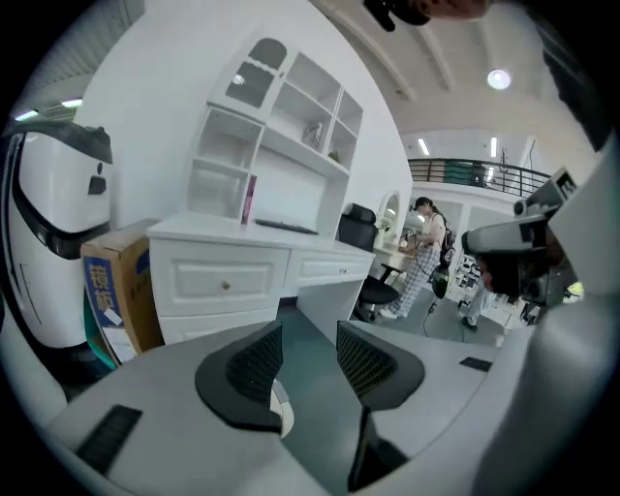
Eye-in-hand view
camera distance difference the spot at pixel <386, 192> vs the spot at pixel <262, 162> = 0.96 metres
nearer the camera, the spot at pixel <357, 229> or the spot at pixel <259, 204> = The spot at pixel <259, 204>
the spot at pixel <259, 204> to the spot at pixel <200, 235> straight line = 0.76 metres
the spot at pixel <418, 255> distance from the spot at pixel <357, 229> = 0.85 metres
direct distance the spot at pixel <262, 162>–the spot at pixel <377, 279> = 1.51 metres
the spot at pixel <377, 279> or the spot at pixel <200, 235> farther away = The spot at pixel <377, 279>
